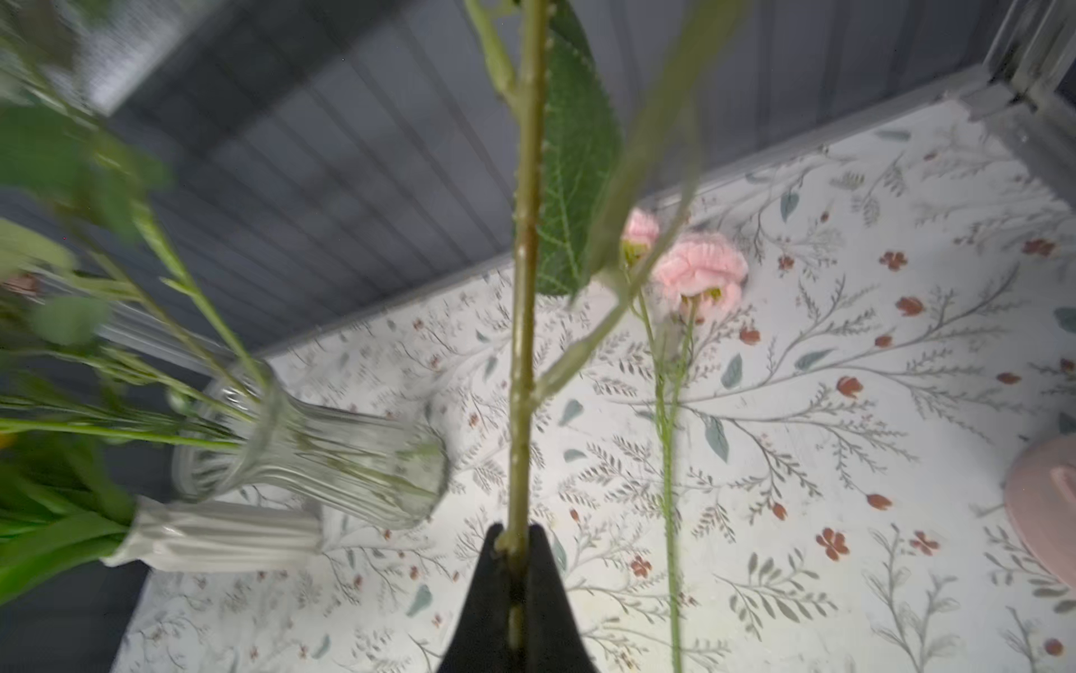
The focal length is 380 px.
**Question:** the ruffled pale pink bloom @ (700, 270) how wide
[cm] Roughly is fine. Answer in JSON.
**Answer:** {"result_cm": 8}

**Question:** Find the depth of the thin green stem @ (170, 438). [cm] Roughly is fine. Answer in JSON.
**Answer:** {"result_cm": 26}

